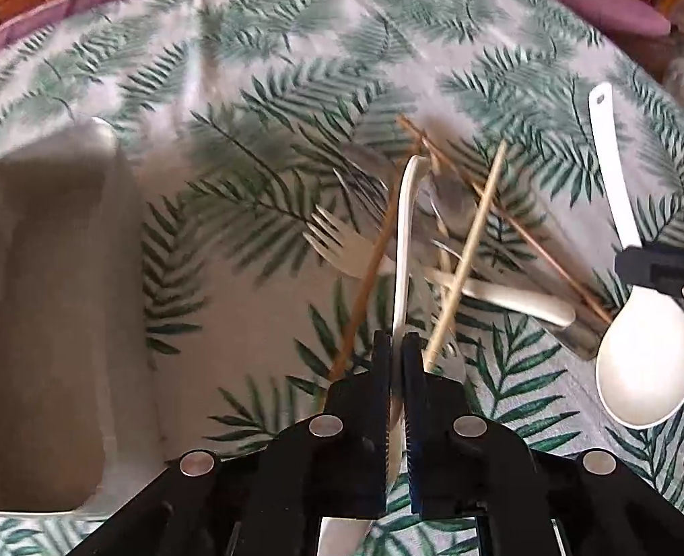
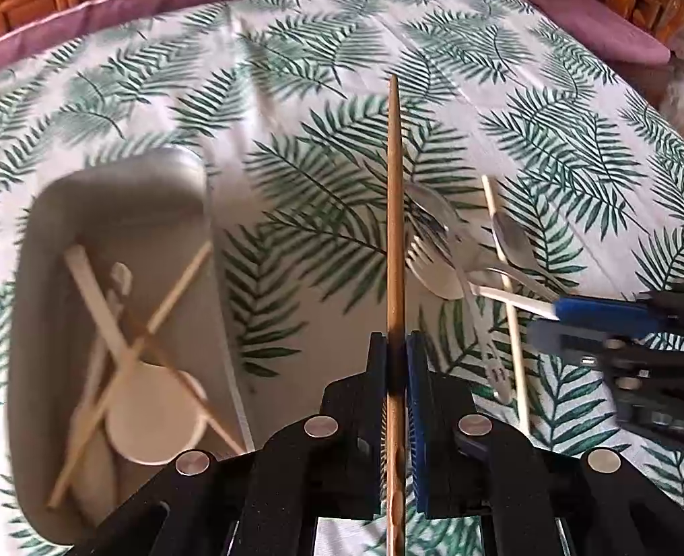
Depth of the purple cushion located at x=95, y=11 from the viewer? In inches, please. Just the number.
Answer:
28.9
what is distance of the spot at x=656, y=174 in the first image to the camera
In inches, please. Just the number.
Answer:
10.5
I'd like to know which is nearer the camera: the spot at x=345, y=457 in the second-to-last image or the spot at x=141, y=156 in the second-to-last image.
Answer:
spot at x=345, y=457 in the second-to-last image
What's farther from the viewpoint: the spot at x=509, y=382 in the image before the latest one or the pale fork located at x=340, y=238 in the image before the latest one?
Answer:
pale fork located at x=340, y=238 in the image before the latest one
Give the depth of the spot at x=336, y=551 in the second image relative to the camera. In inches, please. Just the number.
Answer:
6.7
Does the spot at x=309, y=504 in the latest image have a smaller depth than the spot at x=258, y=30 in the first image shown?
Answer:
yep
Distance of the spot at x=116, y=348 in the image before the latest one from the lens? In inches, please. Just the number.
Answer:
6.1
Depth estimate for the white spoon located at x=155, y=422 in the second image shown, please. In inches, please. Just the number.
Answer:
6.9
